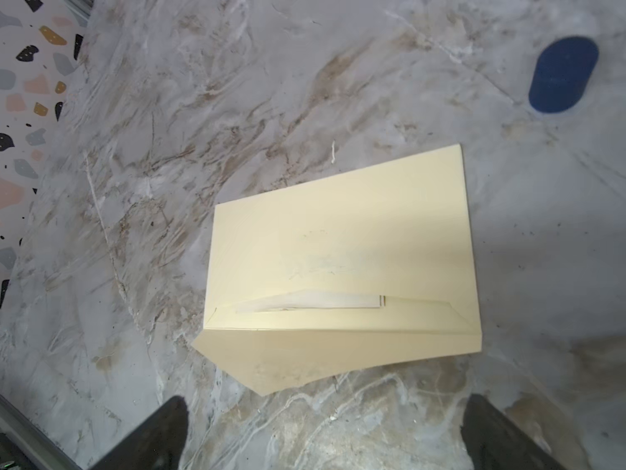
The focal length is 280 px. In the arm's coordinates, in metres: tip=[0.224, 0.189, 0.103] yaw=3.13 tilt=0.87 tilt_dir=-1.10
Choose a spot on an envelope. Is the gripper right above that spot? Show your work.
Envelope: at (339, 244)
Where the gripper would land: (395, 375)
Offset right in the picture ≈ -0.034 m
Offset up in the picture ≈ 0.083 m
Picture right, in the arm's axes = (cos(yaw), sin(yaw)) = (cos(3.13), sin(3.13)) = (-1.000, 0.012)
Picture up, in the arm's axes = (-sin(yaw), cos(yaw)) = (-0.012, -1.000)
Move = offset right × picture right + offset up × picture up = -0.034 × (-1.000, 0.012) + 0.083 × (-0.012, -1.000) = (0.033, -0.083) m
New position = tip + move = (0.224, 0.189) + (0.033, -0.083) = (0.257, 0.106) m
Distance to move = √(0.033² + (-0.083)²) = 0.089 m
Lined up (within 0.02 m)? 0.089 ≥ 0.02, so no
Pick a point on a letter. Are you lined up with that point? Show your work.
Letter: at (308, 302)
Where the gripper would land: (395, 375)
Offset right in the picture ≈ -0.061 m
Offset up in the picture ≈ 0.044 m
Picture right, in the arm's axes = (cos(yaw), sin(yaw)) = (cos(3.13), sin(3.13)) = (-1.000, 0.012)
Picture up, in the arm's axes = (-sin(yaw), cos(yaw)) = (-0.012, -1.000)
Move = offset right × picture right + offset up × picture up = -0.061 × (-1.000, 0.012) + 0.044 × (-0.012, -1.000) = (0.060, -0.045) m
New position = tip + move = (0.224, 0.189) + (0.060, -0.045) = (0.284, 0.144) m
Distance to move = √(0.060² + (-0.045)²) = 0.075 m
Lined up (within 0.02 m)? 0.075 ≥ 0.02, so no
